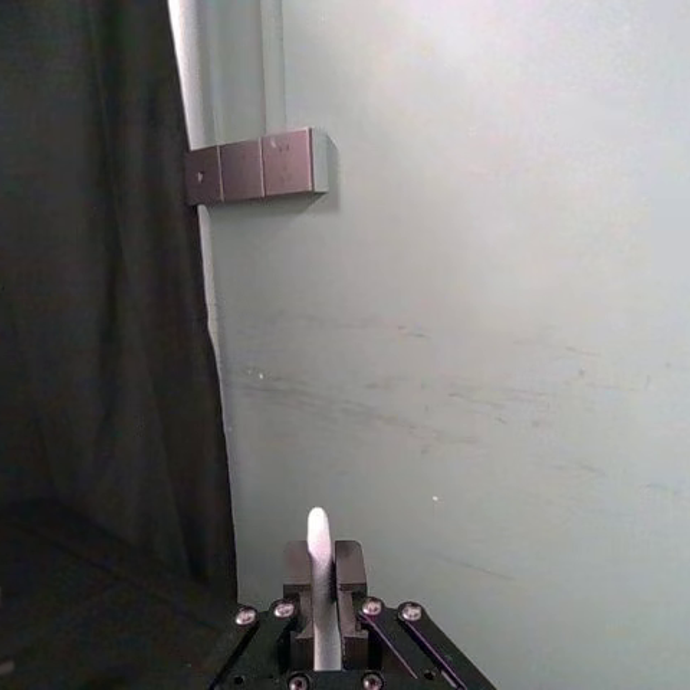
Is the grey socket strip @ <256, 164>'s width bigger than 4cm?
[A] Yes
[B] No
[A] Yes
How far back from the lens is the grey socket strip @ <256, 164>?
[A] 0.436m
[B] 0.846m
[B] 0.846m
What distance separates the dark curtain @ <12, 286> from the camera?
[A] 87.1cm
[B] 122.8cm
[A] 87.1cm
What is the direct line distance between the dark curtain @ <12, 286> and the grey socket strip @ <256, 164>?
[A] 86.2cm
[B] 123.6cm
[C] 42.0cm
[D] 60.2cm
[C] 42.0cm
